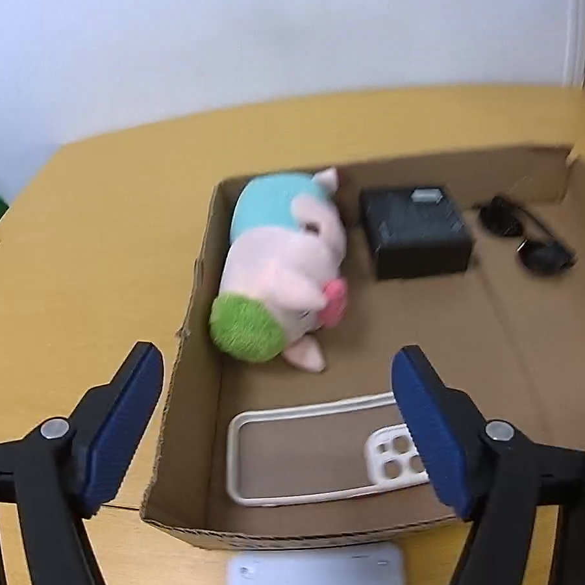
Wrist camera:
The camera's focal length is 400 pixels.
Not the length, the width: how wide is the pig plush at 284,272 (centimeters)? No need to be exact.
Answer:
Approximately 9 cm.
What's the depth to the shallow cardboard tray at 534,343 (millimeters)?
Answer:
Around 289 mm.
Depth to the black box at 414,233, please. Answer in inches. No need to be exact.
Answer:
The camera is 14 in from the black box at 414,233.
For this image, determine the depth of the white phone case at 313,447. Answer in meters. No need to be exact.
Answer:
I'd say 0.26 m.
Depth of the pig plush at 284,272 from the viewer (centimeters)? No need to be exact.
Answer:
The camera is 28 cm from the pig plush at 284,272.
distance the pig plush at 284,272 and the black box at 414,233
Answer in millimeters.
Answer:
Estimated: 149 mm.
